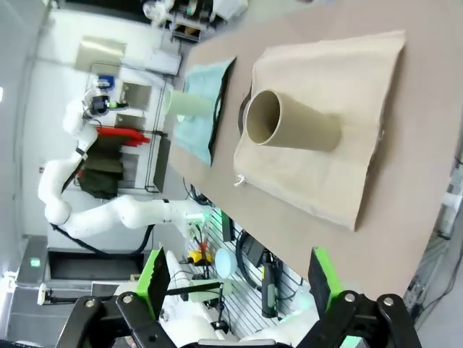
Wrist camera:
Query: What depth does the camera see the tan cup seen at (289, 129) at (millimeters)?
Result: That's 368 millimeters.
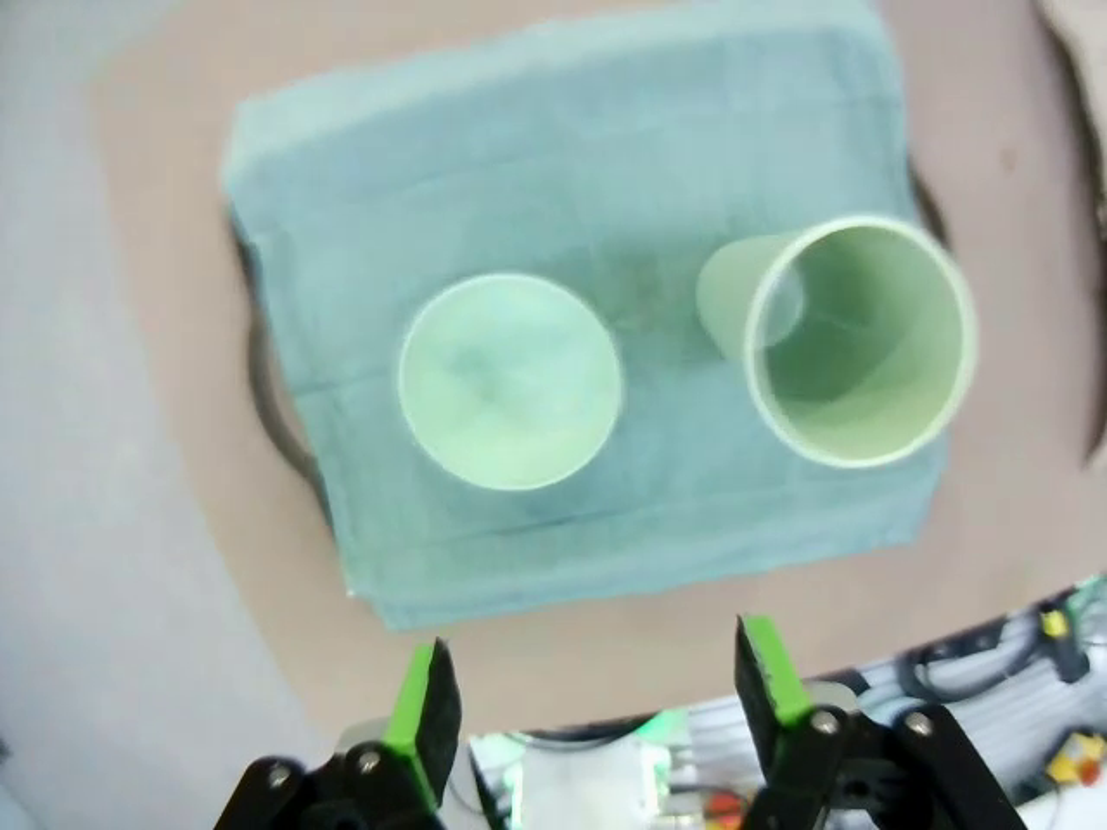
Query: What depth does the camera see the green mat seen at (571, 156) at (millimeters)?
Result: That's 322 millimeters.
